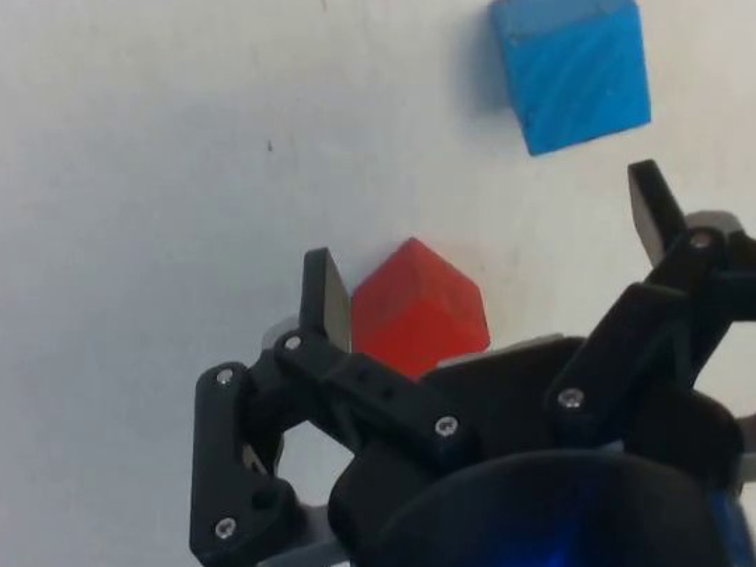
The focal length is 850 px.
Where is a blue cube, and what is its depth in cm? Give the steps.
Location: (571, 66)
Edge pixels: (505, 78), (643, 48)
Span in the image = √((643 - 505)² + (78 - 48)²) = 141 px
Actual span ≈ 5.1 cm
Depth = focal length × actual span / span in the image = 850 × 5.1 / 141 = 30.7 cm
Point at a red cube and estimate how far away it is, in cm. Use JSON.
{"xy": [415, 317], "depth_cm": 39.9}
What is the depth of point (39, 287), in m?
0.443
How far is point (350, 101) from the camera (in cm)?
38.2
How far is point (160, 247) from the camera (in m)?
0.429
